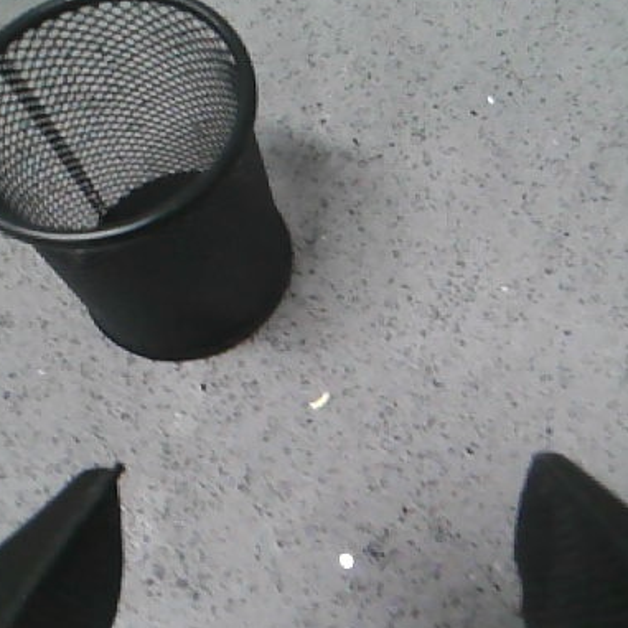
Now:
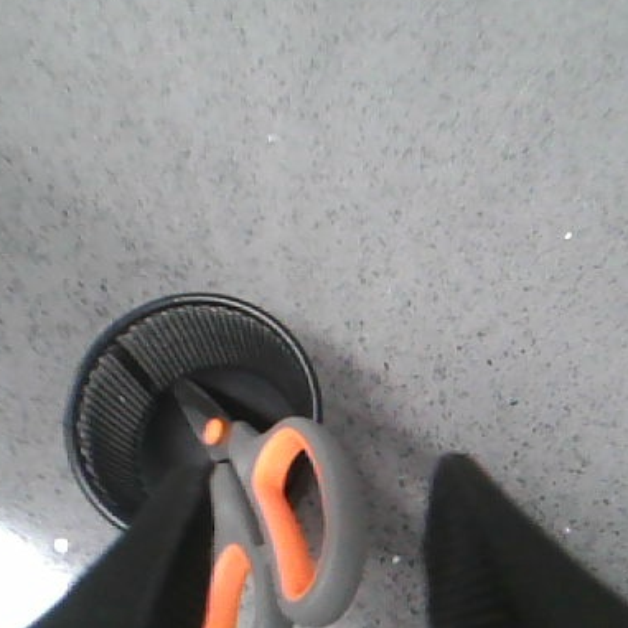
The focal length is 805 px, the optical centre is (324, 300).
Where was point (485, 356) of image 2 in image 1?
[469, 106]
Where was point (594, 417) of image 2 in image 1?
[605, 140]
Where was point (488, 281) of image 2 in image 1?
[454, 37]
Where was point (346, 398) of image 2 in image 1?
[315, 180]
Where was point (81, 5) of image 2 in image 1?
out of view
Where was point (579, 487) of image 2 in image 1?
[605, 212]
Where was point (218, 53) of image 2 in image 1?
out of view
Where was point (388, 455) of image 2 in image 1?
[373, 226]
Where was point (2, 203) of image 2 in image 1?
out of view
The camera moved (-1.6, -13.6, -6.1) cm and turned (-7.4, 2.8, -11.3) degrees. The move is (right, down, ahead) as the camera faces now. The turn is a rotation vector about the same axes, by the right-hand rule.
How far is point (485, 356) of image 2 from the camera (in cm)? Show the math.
Same point in image 1: (469, 106)
Lens distortion: small
Corrected for the turn = (469, 106) rotated by (7.4, -2.8, 11.3) degrees = (480, 25)
Shift in y = 25 - 356 = -331 px
Pixels from centre = 25 - 300 = -275 px
Depth = (focal length * move down - pixels from centre * move ahead) / shift = (805 * (-13.6) - (-275) * (-6.1)) / (-331) = (-10948 - 1677.5) / (-331) = -12625.5 / (-331) = 38.1 cm
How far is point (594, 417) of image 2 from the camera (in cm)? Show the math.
Same point in image 1: (605, 140)
Lens distortion: small
Corrected for the turn = (605, 140) rotated by (7.4, -2.8, 11.3) degrees = (606, 89)
Shift in y = 89 - 417 = -328 px
Pixels from centre = 89 - 300 = -211 px
Depth = (focal length * move down - pixels from centre * move ahead) / shift = (805 * (-13.6) - (-211) * (-6.1)) / (-328) = (-10948 - 1287.1) / (-328) = -12235.1 / (-328) = 37.3 cm
